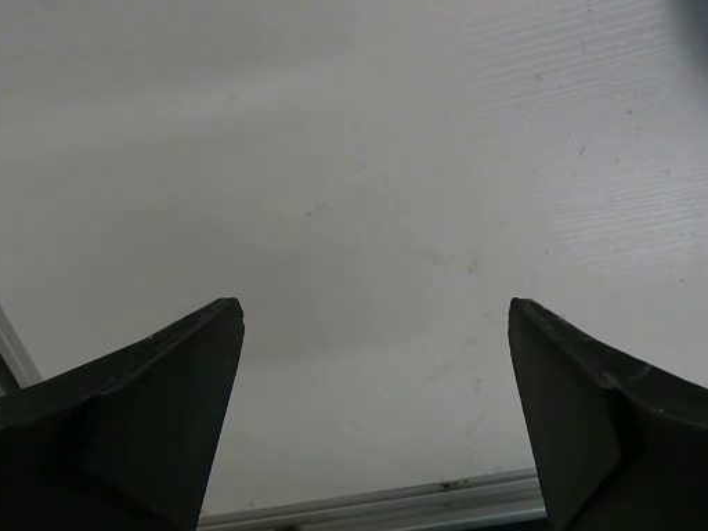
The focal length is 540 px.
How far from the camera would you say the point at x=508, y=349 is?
I'd say 32.4 cm.
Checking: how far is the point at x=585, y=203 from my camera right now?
I'd estimate 28.2 cm.
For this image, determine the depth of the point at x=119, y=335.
About 34.1 cm from the camera.
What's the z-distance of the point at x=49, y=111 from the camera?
I'd say 28.4 cm.
